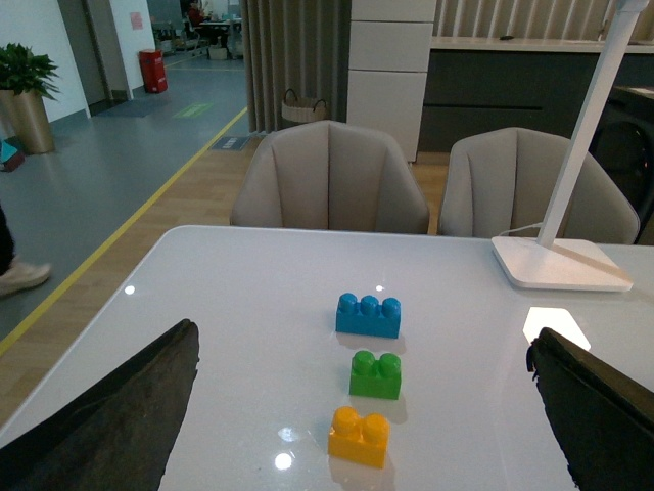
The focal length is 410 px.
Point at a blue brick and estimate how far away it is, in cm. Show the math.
Position in the image: (364, 317)
Opposite edges: (337, 311), (399, 319)
Apparent span = sqrt((399 - 337)^2 + (319 - 311)^2) = 63 px
True span: about 9.1 cm
Depth = focal length * true span / apparent span = 410 * 9.1 / 63 = 59.2 cm
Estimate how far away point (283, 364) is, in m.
0.569
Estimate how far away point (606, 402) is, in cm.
7.5
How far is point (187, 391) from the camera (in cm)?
9.4
